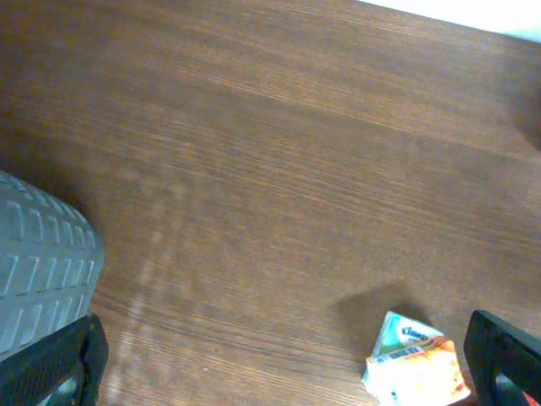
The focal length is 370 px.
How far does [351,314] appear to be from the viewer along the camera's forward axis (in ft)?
1.211

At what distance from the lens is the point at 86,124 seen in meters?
0.424

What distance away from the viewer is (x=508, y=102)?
0.404 m

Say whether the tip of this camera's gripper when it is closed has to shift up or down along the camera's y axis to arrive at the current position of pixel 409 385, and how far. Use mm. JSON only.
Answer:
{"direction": "down", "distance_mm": 120}

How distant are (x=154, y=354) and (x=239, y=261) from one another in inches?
4.90

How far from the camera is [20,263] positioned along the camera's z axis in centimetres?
23.8

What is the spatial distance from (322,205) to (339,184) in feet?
0.099

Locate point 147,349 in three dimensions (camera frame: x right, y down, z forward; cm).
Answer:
(-12.4, 14.7, 37.2)

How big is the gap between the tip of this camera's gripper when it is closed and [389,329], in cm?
28.3

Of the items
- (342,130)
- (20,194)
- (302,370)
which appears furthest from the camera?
(342,130)

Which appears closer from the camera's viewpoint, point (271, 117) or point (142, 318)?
point (142, 318)

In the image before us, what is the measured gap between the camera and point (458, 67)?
0.415 m

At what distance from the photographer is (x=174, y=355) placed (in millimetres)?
370

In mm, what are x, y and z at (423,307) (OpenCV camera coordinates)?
(157, 107, 367)

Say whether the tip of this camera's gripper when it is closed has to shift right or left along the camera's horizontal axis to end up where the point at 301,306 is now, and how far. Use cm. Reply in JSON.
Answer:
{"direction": "right", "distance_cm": 2.8}

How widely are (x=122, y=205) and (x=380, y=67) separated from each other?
0.331 meters

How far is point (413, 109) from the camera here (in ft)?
1.340

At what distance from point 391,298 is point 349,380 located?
0.300 ft

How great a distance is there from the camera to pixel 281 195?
1.302 ft

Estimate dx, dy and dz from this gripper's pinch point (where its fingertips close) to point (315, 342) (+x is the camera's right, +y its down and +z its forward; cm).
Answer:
(4.1, 10.6, 27.0)

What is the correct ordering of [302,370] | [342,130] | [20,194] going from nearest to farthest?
[20,194] → [302,370] → [342,130]

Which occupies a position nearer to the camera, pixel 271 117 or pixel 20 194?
pixel 20 194

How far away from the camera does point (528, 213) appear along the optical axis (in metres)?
0.379

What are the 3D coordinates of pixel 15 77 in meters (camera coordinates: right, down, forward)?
(-0.299, -0.147, 0.440)

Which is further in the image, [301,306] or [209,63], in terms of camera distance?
[209,63]

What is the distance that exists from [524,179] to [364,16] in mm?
264

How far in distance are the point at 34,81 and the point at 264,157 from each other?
0.937 ft
